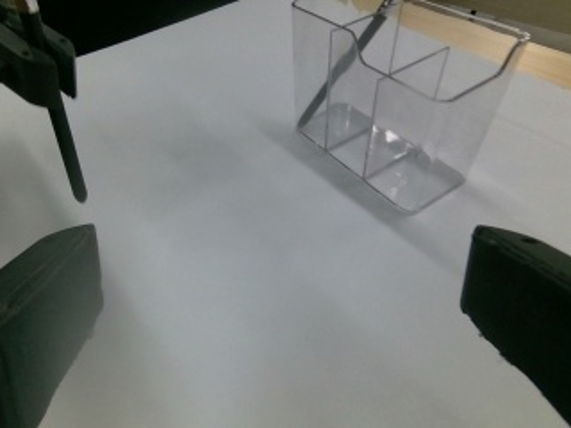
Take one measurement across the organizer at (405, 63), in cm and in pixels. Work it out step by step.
Actual span: about 13.5 cm
Opposite edges: (294, 45), (486, 131)
Apparent span = sqrt((486 - 294)^2 + (131 - 45)^2) = 210 px
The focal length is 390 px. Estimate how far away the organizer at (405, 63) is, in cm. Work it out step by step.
Distance = focal length * actual span / apparent span = 390 * 13.5 / 210 = 25.1 cm
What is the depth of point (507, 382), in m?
0.180
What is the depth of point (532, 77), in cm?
33.6
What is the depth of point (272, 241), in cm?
25.1
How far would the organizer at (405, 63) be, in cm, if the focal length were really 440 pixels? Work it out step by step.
Distance = focal length * actual span / apparent span = 440 * 13.5 / 210 = 28.3 cm
